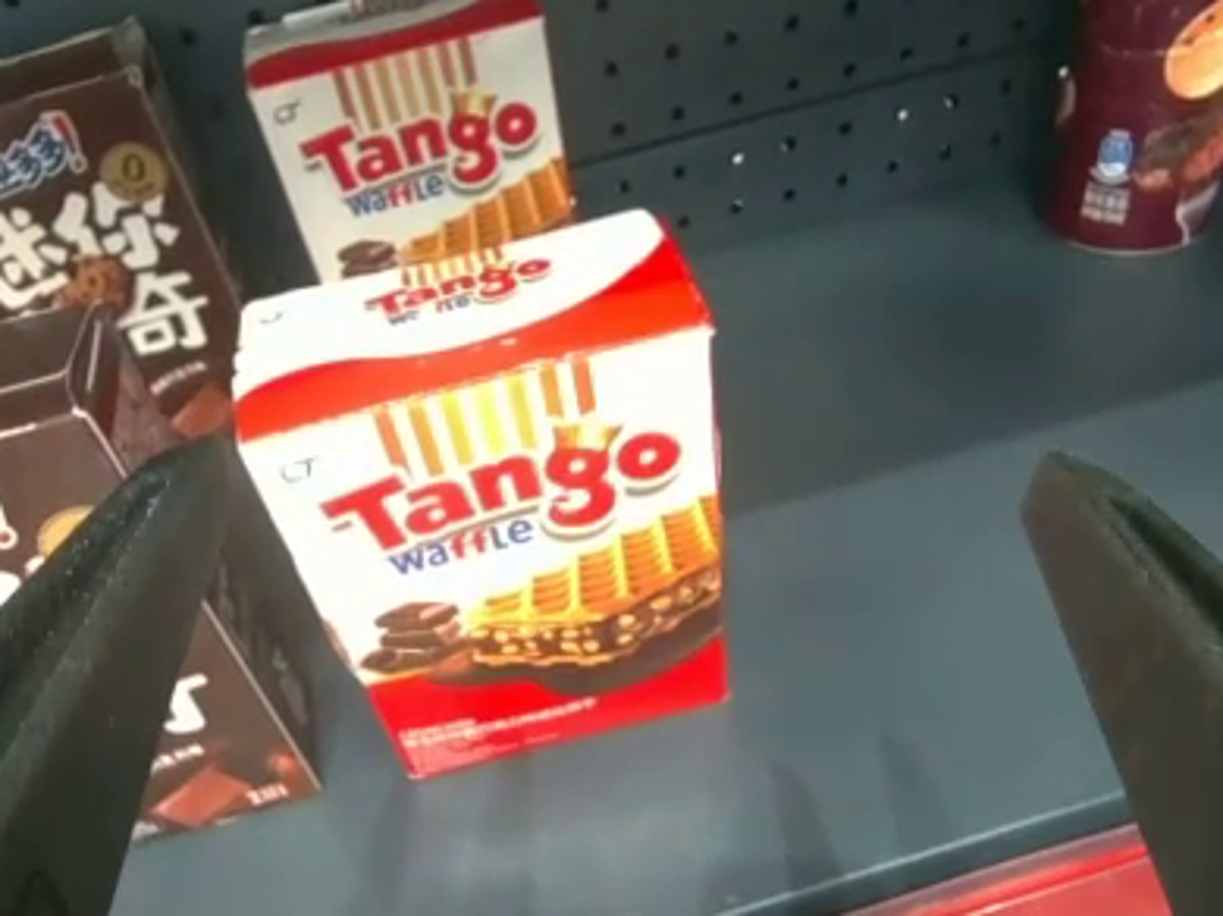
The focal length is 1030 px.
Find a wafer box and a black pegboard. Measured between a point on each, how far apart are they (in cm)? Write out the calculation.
Wafer box: at (471, 412), depth ≈ 20.8 cm
Black pegboard: at (785, 89), depth ≈ 41.4 cm
Difference in the image plane ≈ 19.1 cm
Depth difference = 41.4 - 20.8 = 20.6 cm
Distance = √(difference in the image plane² + depth difference²) = √(19.1² + 20.6²) = 28.1 cm
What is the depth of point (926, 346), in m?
0.396
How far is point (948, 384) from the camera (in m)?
0.381
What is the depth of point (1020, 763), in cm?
27.7
